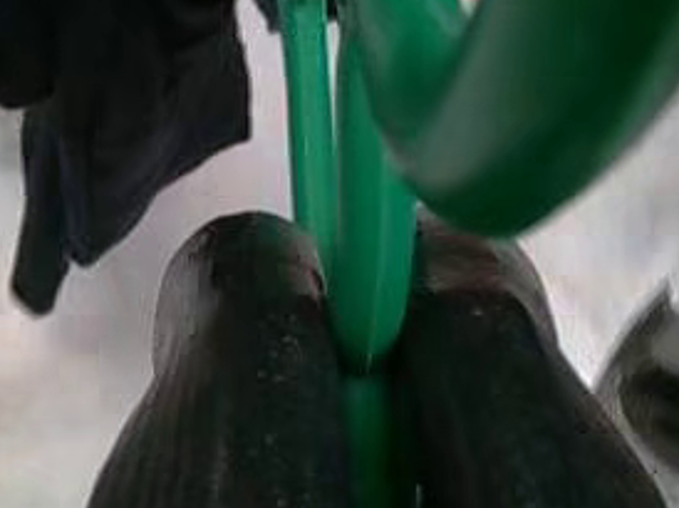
(1) Which is at less depth: pixel x=192, y=18 or pixel x=169, y=320? Answer in a sentence.
Solution: The nearer one is pixel x=169, y=320.
(2) Tell me the depth offset from pixel x=400, y=184 to pixel x=83, y=231. Tell me briefly.
Solution: 18.7 in.
(3) If I drew a straight line from pixel x=83, y=231 to pixel x=58, y=132, how long would it be? Tell me briefly.
Solution: Looks like 3.1 in.
(4) Give me the depth of pixel x=308, y=325. Tell me briefly.
Solution: Looks like 2.8 in.
(5) Can you tell how far pixel x=58, y=132 is from the camera? Tell me briefly.
Solution: 18.8 in from the camera.
